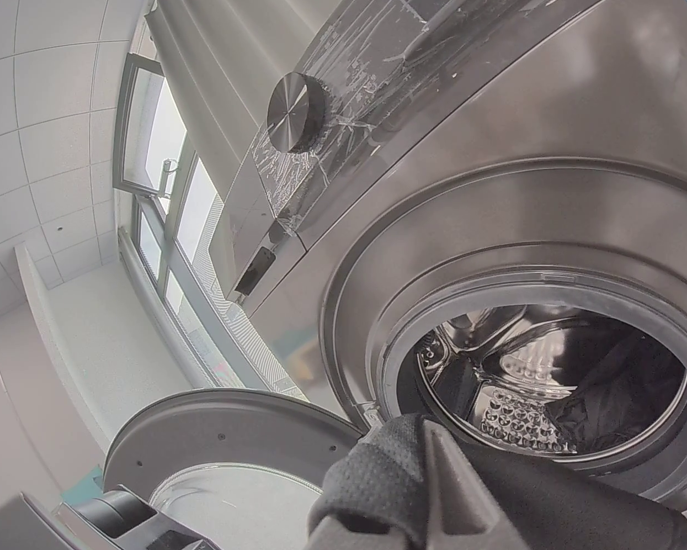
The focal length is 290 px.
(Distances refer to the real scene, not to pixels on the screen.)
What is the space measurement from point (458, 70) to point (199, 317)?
9.625 feet

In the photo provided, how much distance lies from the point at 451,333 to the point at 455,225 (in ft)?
1.50

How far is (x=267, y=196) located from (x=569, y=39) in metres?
0.25

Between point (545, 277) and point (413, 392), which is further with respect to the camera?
point (413, 392)

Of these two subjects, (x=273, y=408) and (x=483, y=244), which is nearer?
(x=483, y=244)

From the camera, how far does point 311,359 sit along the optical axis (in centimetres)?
35.0

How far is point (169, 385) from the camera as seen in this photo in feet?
10.65

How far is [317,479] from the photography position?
301 mm

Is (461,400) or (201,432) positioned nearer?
(201,432)

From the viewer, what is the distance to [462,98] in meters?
0.13

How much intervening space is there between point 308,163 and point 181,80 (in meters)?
1.57

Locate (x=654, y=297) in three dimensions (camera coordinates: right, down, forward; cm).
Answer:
(17.3, 1.4, 10.1)

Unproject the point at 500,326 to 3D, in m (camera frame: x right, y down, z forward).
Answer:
(0.293, 0.099, 0.481)

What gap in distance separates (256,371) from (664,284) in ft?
9.38

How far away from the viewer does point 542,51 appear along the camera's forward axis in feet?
0.31

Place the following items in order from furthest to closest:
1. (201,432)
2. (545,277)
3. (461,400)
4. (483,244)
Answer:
(461,400)
(201,432)
(483,244)
(545,277)

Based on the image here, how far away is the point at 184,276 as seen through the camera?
268.5cm

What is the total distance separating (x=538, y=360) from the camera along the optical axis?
0.46m

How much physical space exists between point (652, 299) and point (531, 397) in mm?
480

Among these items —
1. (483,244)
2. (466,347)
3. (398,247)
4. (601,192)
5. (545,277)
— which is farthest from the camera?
(466,347)

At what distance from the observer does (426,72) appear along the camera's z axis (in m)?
0.13

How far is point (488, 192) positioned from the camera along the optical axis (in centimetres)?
14.8

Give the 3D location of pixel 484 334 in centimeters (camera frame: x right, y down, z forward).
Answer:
(27.7, 12.1, 51.6)
